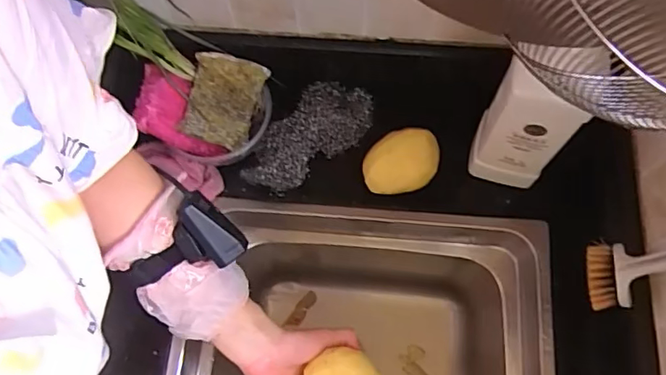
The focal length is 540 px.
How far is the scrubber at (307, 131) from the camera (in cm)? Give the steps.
Edges: (358, 87), (266, 186)
Real size: about 16.4 cm
Size in pixels = sqrt((358 - 266)^2 + (186 - 87)^2) = 135 px
Depth = focal length * real size / size in pixels = 540 * 16.4 / 135 = 65.6 cm
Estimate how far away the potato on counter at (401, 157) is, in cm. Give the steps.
Edges: (362, 161), (439, 161)
Real size: about 9.1 cm
Size in pixels = 439 - 362 = 77 px
Depth = focal length * real size / size in pixels = 540 * 9.1 / 77 = 63.8 cm
